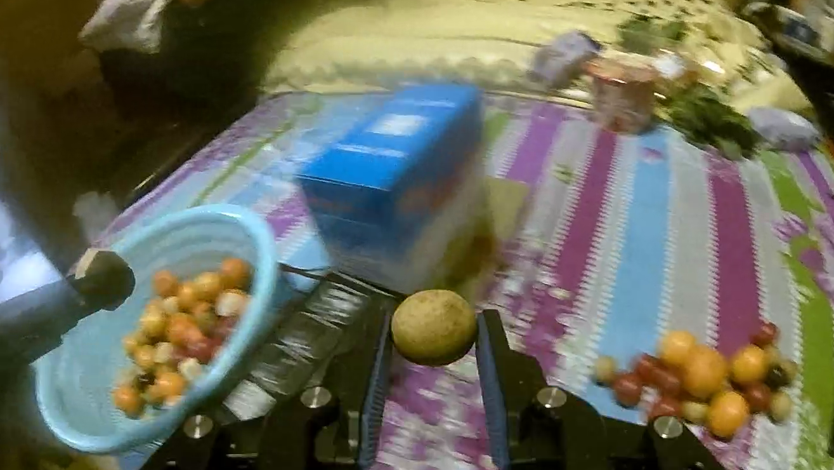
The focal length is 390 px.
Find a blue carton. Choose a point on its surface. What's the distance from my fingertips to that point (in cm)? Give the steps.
Where the fingertips would meet: at (430, 338), depth ≈ 12.9 cm
Blue carton: at (394, 195), depth ≈ 25.0 cm
Ahead = object depth − fingertip depth = 25.0 − 12.9 = 12.1 cm
Right of the fingertips ≈ -2.2 cm
Down from the fingertips ≈ -5.9 cm
Straight-line distance = √(ahead² + right² + down²) = √(12.1² + (-2.2)² + (-5.9)²) = 13.6 cm
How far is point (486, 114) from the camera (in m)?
0.689
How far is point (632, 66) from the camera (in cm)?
56.3
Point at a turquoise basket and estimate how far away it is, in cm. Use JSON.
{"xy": [189, 243], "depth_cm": 45.6}
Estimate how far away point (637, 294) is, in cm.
35.4
